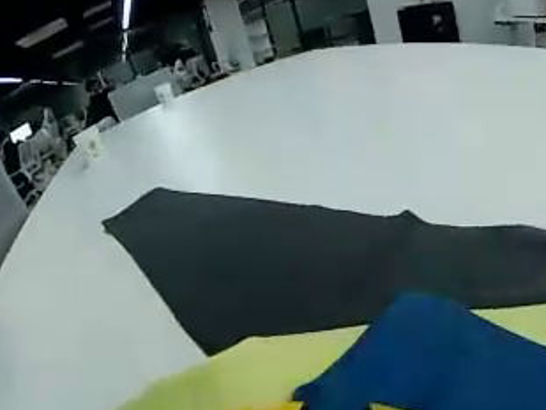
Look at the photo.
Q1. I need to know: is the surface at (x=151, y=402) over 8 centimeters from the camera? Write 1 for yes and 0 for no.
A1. 1

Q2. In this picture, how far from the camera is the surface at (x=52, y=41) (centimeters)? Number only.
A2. 466.5

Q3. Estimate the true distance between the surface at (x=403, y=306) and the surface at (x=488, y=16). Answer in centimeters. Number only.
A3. 267.4

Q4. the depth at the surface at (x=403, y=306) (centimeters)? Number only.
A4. 15.7

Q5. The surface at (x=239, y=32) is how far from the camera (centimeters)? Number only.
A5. 526.1

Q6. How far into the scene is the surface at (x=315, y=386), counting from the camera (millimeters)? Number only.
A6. 133

